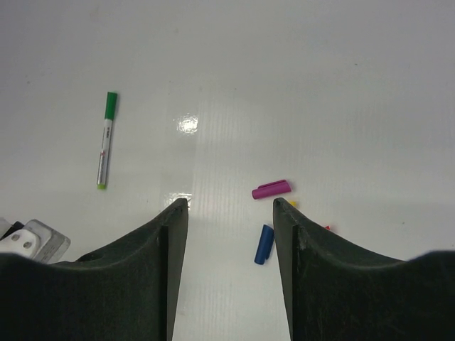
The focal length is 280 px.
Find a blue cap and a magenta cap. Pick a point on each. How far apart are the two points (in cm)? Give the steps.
Blue cap: at (267, 236), depth ≈ 29.4 cm
Magenta cap: at (279, 187), depth ≈ 29.3 cm
Offset in the image plane ≈ 5.2 cm
Depth offset = 29.4 − 29.3 = 0.1 cm
Total distance = √(offset in the image plane² + depth offset²) = √(5.2² + 0.1²) = 5.2 cm
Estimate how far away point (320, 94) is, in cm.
29.5
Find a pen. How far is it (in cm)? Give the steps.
Pixel: (111, 102)
Edges: (100, 188), (112, 92)
Apparent span = √((112 − 100)² + (188 − 92)²) = 97 px
Actual span ≈ 13.8 cm
Distance = focal length × actual span / apparent span = 280 × 13.8 / 97 = 39.8 cm
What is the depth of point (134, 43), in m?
0.402
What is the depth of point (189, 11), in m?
0.371
